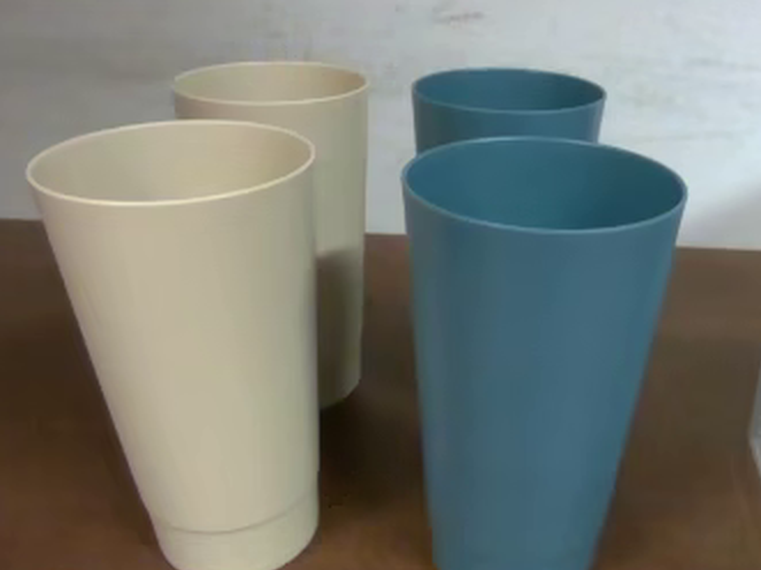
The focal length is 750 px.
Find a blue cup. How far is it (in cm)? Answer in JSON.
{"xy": [557, 205], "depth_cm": 28.0}
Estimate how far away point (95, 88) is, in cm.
57.8
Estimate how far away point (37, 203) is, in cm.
22.0
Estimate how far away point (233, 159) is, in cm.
28.4
